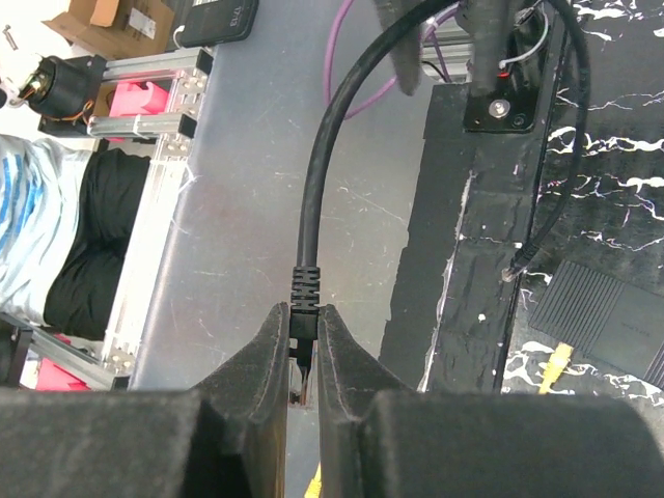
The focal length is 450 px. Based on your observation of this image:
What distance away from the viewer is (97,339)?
0.851 m

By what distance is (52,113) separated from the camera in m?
0.812

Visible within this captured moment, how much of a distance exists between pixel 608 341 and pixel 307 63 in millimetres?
484

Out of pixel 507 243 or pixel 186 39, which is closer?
pixel 507 243

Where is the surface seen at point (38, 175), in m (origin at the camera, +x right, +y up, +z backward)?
(-0.604, 0.151, -0.893)

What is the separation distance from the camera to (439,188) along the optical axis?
1.606 feet

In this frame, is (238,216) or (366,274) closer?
(366,274)

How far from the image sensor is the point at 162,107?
76.3cm

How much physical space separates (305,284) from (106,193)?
2.797ft

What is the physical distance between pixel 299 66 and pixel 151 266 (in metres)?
0.377

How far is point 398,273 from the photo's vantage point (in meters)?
0.492

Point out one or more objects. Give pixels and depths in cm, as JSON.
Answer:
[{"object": "plug", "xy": [553, 365], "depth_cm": 39.2}]

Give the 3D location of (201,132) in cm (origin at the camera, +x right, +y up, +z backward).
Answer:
(-20.5, 18.3, -69.9)

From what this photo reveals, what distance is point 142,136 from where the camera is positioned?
29.35 inches

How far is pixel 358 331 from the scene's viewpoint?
0.504 meters

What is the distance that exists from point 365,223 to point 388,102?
149 millimetres

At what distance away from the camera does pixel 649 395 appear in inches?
14.56

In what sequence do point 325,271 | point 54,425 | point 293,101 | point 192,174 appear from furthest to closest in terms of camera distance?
point 192,174
point 293,101
point 325,271
point 54,425
